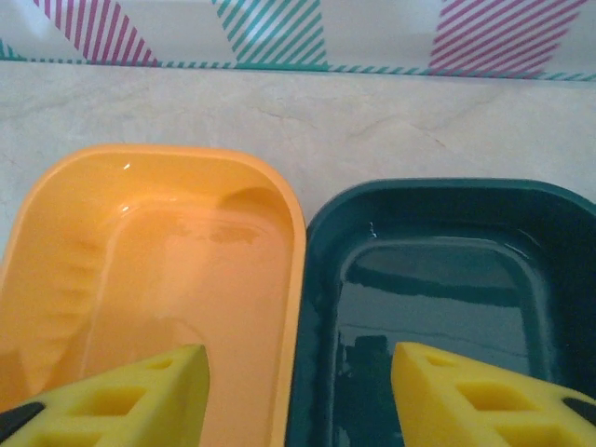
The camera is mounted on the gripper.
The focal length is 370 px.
1. If a grasp were aimed at the exact centre of this view, on which side of the teal container at (477, 269) would the gripper close, left or right?
left
2. In photo terms, if a rope tied to the teal container at (477, 269) is pulled rightwards, does the teal container at (477, 269) move away from the centre or toward the centre?
away from the centre
